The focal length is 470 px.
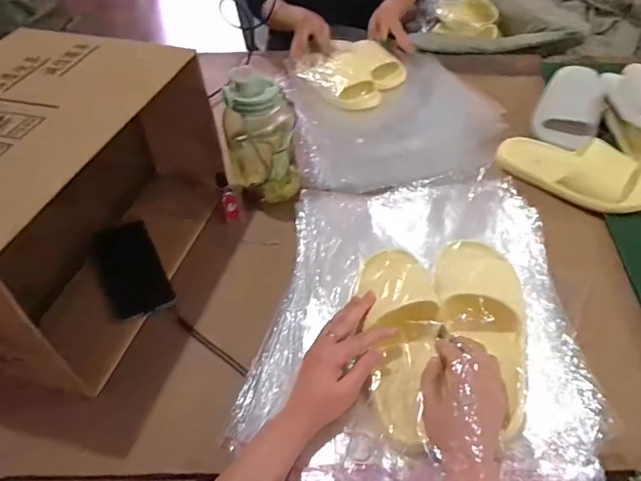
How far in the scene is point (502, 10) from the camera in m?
1.149

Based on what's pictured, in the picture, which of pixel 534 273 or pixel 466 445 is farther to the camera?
pixel 534 273

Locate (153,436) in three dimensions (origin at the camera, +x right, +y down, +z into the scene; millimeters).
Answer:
(-189, 223, 550)

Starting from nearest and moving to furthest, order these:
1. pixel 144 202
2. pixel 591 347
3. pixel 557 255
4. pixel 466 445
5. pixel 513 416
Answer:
pixel 466 445, pixel 513 416, pixel 591 347, pixel 557 255, pixel 144 202

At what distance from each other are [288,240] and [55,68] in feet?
1.232

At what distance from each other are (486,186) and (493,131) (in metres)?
0.255

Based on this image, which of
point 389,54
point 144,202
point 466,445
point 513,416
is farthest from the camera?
point 389,54

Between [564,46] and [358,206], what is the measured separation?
740 mm

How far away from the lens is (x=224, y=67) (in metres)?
1.159

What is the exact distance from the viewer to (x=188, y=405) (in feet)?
1.869

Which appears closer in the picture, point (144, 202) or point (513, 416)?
point (513, 416)

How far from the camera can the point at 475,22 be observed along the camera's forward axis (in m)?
1.217

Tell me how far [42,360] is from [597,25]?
273.7 cm

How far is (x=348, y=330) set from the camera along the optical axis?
54.5cm

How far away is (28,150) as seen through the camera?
0.579 m

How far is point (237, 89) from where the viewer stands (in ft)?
2.146

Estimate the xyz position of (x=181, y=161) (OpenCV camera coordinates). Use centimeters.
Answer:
(-24.3, -14.0, 84.9)

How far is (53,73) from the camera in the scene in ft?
2.036

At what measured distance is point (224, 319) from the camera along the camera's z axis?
66.0 cm

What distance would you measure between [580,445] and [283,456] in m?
0.307

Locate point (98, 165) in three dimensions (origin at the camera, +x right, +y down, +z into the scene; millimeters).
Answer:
(-333, -112, 732)

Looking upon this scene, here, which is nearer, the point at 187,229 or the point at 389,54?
the point at 187,229

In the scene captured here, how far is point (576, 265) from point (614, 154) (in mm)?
206
